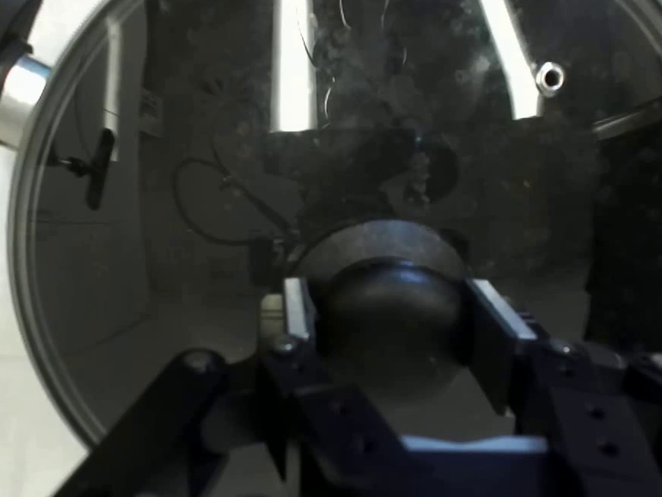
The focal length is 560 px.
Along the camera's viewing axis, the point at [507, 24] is 19.3 centimetres out.
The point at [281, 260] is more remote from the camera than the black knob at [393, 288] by 5.4 centimetres.
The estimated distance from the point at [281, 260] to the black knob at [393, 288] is 6.5 centimetres.
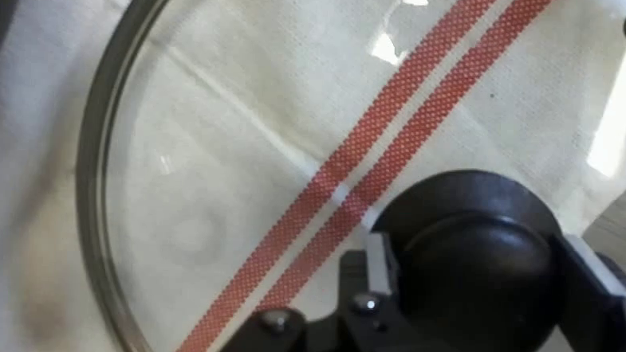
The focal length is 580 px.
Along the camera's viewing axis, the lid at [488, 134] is 21.0 centimetres out.
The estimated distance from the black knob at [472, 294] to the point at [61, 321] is 18.0 centimetres.
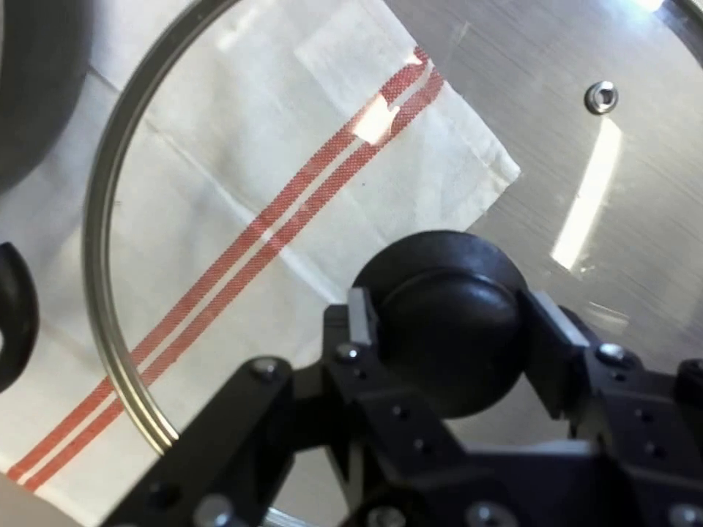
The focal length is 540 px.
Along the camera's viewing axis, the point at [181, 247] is 32.7 centimetres out.
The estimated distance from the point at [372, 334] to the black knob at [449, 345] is 2.5 centimetres.
